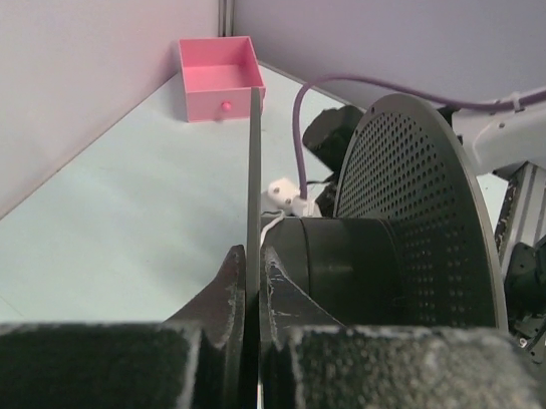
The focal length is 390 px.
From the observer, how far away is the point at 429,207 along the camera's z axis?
0.144m

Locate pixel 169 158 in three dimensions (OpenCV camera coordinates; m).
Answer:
(-0.190, -0.084, 0.712)

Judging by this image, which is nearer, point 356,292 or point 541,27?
point 356,292

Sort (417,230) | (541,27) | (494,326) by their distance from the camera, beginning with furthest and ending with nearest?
(541,27) > (417,230) > (494,326)

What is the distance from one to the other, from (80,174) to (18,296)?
225 mm

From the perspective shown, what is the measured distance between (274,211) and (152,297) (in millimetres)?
273

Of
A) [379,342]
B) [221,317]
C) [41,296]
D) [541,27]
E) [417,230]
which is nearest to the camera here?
[379,342]

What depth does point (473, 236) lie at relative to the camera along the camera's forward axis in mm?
119

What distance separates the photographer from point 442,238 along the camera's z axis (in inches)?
5.34

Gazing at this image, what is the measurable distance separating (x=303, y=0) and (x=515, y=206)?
581mm

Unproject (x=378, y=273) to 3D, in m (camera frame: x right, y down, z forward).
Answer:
(0.045, 0.029, 0.167)

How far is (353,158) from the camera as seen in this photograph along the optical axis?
0.230 m

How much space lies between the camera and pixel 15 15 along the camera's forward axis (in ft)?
1.586

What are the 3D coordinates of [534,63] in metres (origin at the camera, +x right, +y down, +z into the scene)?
(0.443, -0.239, 0.677)

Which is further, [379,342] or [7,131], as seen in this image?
[7,131]

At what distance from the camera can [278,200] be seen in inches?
16.12

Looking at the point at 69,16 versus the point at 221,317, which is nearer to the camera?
the point at 221,317

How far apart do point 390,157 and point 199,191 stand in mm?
533

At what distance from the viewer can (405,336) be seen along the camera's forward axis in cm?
3.5

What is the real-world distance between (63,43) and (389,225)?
0.586m

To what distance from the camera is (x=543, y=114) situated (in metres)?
0.349

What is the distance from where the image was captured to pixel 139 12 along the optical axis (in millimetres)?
677

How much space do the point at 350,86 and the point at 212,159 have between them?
14.76 inches
